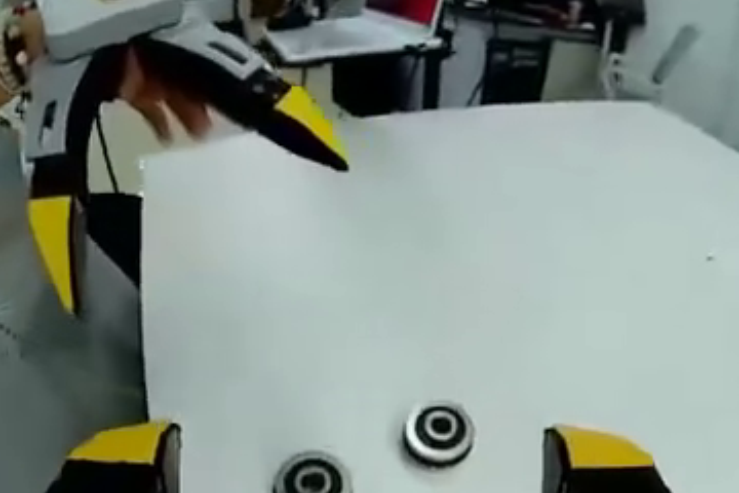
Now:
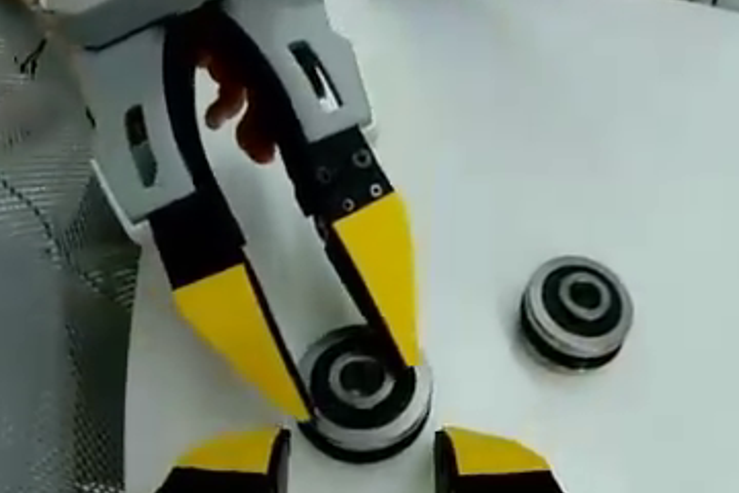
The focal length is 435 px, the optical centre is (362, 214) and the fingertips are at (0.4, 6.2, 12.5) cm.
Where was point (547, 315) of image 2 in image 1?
[416, 437]
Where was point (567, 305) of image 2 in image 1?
[429, 433]
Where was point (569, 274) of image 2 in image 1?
[432, 410]
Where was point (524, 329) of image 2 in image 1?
[404, 444]
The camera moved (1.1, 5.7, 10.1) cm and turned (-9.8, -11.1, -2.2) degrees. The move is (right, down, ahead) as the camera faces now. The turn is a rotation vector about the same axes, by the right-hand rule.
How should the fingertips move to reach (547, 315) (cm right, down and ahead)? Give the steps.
Match in image 1: (416, 437)
Lens distortion: too large to triangulate
Depth by eye ≈ 13.4 cm
Right of the camera ≈ 6.2 cm
Down from the camera ≈ 3.4 cm
From the fingertips = (right, down, depth) - fingertips = (6.2, 3.4, 13.4) - (0.4, 6.2, 12.5) = (5.8, -2.8, 0.9) cm
Would closing now pinch that exact spot? no
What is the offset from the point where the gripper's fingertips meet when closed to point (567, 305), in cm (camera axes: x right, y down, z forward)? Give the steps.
Match in image 1: (429, 433)
Lens distortion: too large to triangulate
Depth by eye ≈ 13.3 cm
Right of the camera ≈ 6.9 cm
Down from the camera ≈ 3.0 cm
From the fingertips = (right, down, depth) - fingertips = (6.9, 3.0, 13.3) - (0.4, 6.2, 12.5) = (6.5, -3.2, 0.8) cm
Would closing now pinch that exact spot? no
